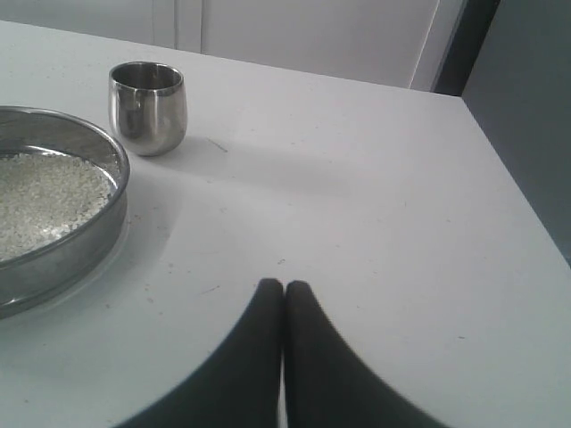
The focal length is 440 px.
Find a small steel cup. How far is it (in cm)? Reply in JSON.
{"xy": [147, 95], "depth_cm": 42.7}
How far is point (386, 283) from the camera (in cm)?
37.7
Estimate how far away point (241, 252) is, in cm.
38.4
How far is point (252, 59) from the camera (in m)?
1.068
